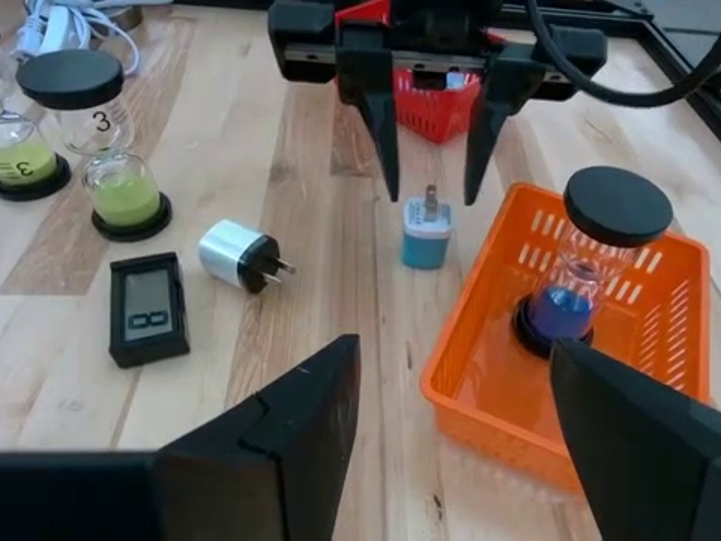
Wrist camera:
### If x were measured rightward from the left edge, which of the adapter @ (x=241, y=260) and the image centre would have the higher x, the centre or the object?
the centre

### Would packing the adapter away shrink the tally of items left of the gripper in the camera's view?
yes

